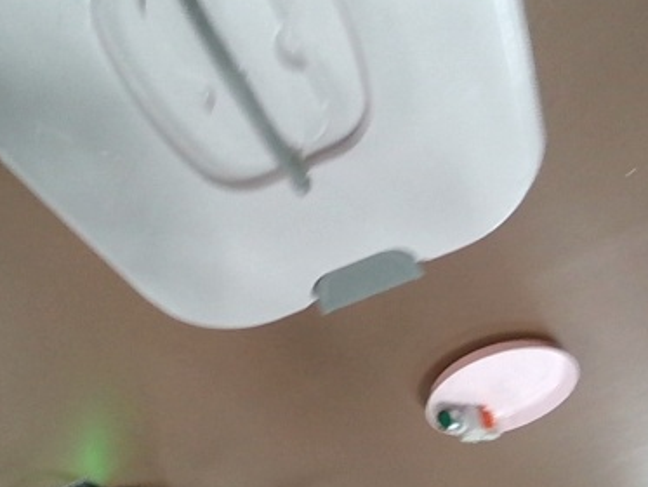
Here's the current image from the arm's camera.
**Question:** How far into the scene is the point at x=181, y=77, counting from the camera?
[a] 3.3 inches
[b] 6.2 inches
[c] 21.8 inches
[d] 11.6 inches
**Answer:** [d]

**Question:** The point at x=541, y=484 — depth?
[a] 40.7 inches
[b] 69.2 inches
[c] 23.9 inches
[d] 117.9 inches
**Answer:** [a]

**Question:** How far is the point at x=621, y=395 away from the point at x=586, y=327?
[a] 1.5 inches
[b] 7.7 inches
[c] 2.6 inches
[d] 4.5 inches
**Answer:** [b]

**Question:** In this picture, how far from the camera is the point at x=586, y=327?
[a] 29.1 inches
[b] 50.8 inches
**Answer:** [a]

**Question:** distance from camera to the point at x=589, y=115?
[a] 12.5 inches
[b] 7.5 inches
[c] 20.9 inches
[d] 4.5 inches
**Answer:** [c]

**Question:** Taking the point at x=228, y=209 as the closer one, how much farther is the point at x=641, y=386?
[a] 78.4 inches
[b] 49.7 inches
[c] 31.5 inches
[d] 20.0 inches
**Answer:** [d]

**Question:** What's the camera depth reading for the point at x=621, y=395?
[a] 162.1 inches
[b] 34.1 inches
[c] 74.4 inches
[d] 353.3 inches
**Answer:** [b]

